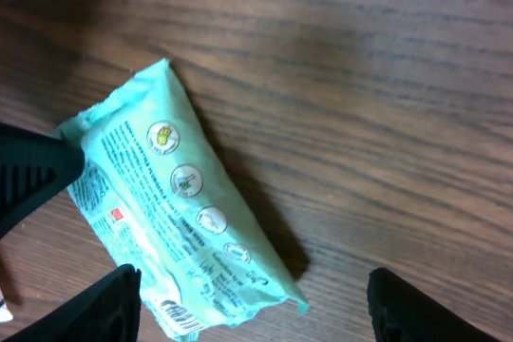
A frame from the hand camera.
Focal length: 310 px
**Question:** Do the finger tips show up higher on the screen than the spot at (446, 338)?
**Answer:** Yes.

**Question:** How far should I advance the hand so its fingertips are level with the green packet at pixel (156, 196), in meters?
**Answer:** 0.040 m.

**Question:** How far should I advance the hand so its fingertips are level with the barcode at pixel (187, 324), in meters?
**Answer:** 0.031 m.

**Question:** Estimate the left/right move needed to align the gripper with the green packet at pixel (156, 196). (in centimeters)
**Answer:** 4.4 cm left.

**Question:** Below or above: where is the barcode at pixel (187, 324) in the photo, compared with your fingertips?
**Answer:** Below.

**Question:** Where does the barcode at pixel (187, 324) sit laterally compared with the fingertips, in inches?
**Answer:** 1.4 in left.

